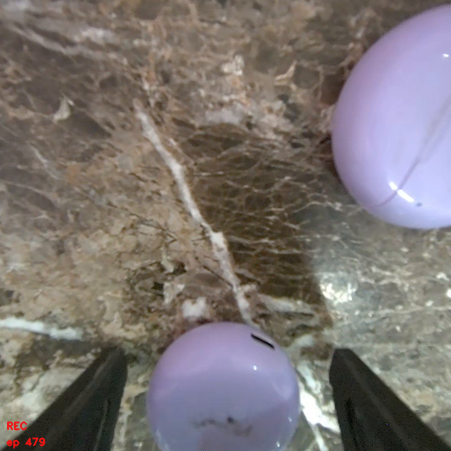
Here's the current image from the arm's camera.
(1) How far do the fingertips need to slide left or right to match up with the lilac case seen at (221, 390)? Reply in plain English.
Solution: Something like 2 millimetres to the left.
